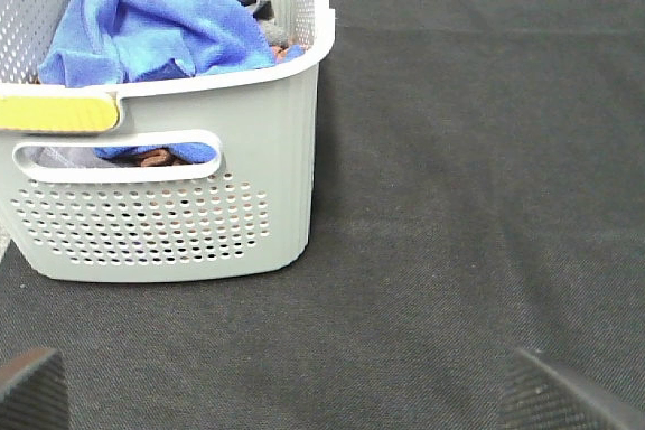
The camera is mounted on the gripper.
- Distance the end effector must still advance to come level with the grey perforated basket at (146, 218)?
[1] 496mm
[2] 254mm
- 2
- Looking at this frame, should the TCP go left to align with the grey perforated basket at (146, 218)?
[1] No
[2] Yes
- 2
